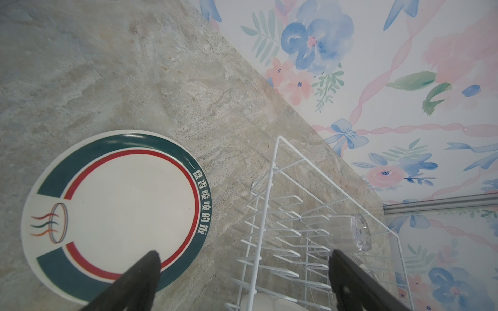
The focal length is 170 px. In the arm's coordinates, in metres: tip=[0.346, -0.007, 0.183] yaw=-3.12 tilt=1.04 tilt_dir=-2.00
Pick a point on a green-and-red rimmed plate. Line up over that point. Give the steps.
Green-and-red rimmed plate: pixel (116, 213)
Where the gripper would land: (161, 252)
Offset right in the picture ≈ -0.056 m
Offset up in the picture ≈ 0.040 m
Picture right, in the arm's axes = (cos(yaw), sin(yaw)) = (cos(-3.12), sin(-3.12)) = (-1.000, -0.022)
Picture up, in the arm's axes = (-sin(yaw), cos(yaw)) = (0.022, -1.000)
Move = offset right · picture right + offset up · picture up = -0.056 · (-1.000, -0.022) + 0.040 · (0.022, -1.000) = (0.057, -0.039) m
New position = tip + move = (0.346, -0.007) + (0.057, -0.039) = (0.403, -0.046) m
Distance to move = √(0.057² + (-0.039)²) = 0.069 m
Lined up before moving (within 0.02 m)? 0.069 ≥ 0.02, so no
